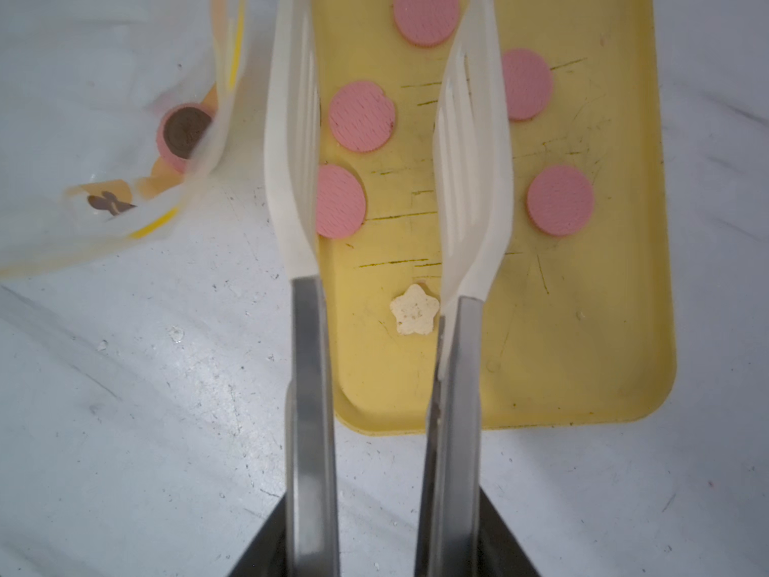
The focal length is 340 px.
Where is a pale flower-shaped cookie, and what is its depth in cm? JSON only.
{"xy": [415, 308], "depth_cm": 21.5}
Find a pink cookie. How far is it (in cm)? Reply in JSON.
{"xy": [361, 108], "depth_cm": 21.8}
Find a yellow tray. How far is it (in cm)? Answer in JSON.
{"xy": [577, 338], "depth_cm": 22.0}
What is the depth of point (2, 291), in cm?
21.8
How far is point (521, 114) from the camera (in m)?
0.22
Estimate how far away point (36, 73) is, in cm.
22.0
